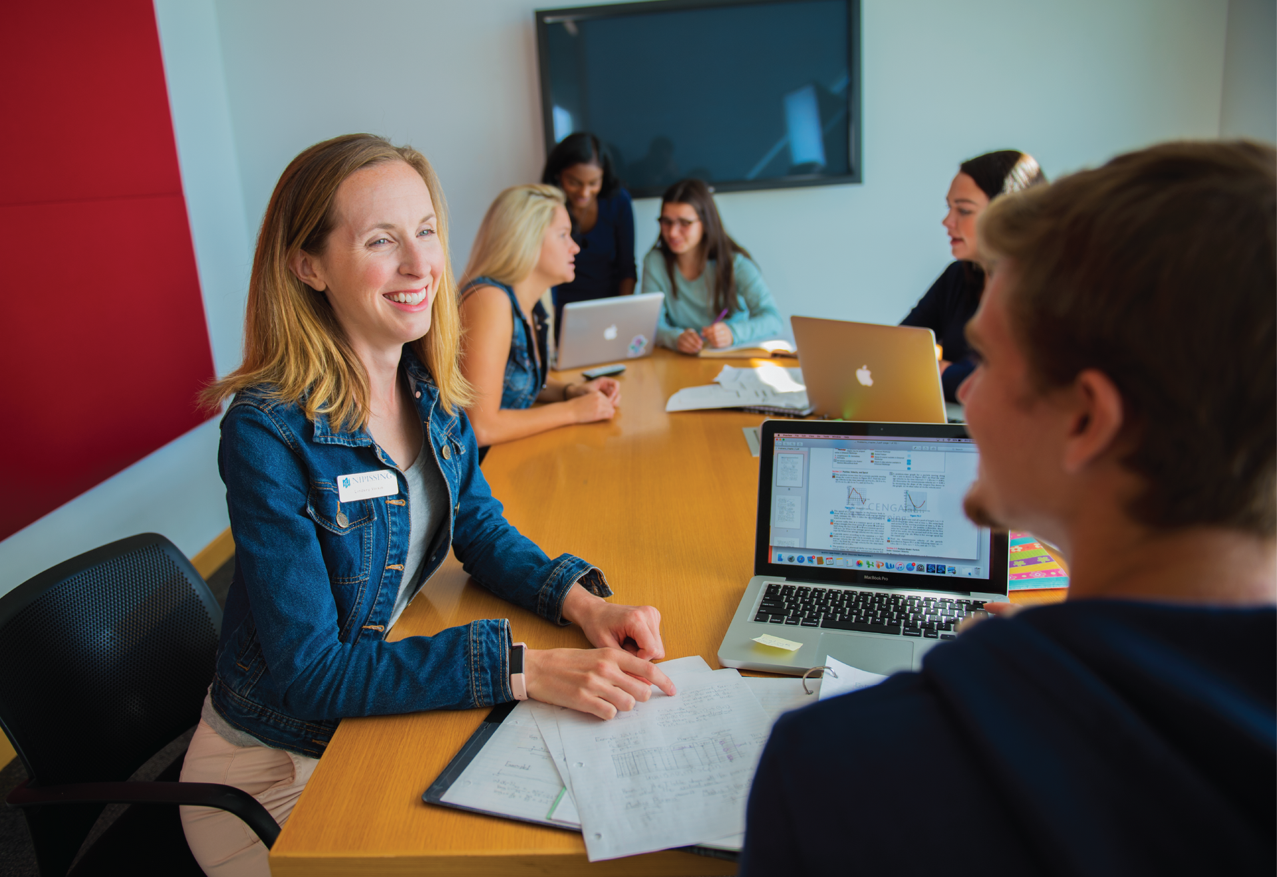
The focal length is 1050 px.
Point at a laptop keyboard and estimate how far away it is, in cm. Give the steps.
Location: (863, 610)
Edge pixels: (759, 606), (986, 613)
Size in the image = √((986 − 759)² + (613 − 606)²) = 227 px
Real size ≈ 28.2 cm
Depth = focal length × real size ÷ size in the image = 1050 × 28.2 ÷ 227 = 130.4 cm
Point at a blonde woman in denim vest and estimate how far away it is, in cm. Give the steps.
Location: (523, 320)
Edge pixels: (515, 188), (525, 433)
Size in the image = √((525 − 515)² + (433 − 188)²) = 245 px
Real size ≈ 57.6 cm
Depth = focal length × real size ÷ size in the image = 1050 × 57.6 ÷ 245 = 246.9 cm
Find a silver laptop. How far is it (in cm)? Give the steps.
Location: (863, 545)
Edge pixels: (751, 668), (966, 430)
Size in the image = √((966 − 751)² + (668 − 430)²) = 321 px
Real size ≈ 41.2 cm
Depth = focal length × real size ÷ size in the image = 1050 × 41.2 ÷ 321 = 134.8 cm
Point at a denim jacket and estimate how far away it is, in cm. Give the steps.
Location: (356, 577)
Edge pixels: (223, 420), (487, 703)
Size in the image = √((487 − 223)² + (703 − 420)²) = 387 px
Real size ≈ 46.2 cm
Depth = focal length × real size ÷ size in the image = 1050 × 46.2 ÷ 387 = 125.3 cm
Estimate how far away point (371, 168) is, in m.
1.39
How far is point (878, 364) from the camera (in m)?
1.99
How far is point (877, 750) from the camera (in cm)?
69.5
